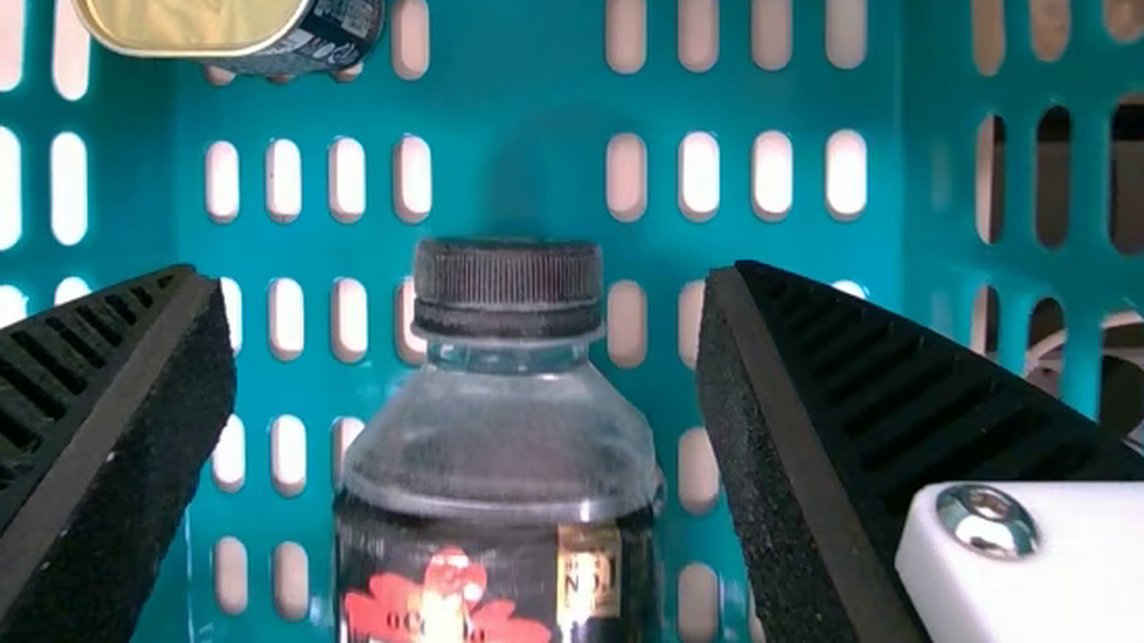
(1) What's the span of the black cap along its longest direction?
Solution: Approx. 0.038 m
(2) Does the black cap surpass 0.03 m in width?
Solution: No
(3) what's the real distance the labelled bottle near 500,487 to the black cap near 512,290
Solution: Approx. 0.037 m
